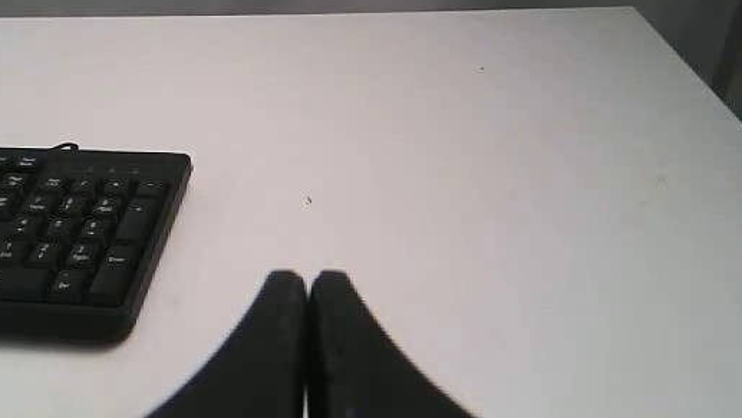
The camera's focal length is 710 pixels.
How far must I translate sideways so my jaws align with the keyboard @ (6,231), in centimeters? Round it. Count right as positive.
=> -15
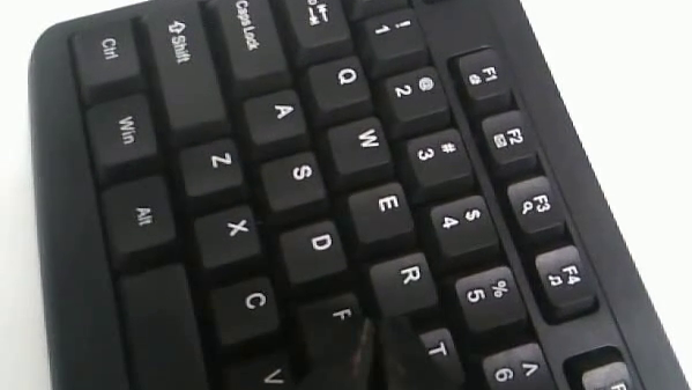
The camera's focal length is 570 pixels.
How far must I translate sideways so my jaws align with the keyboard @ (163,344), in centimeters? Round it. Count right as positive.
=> -5
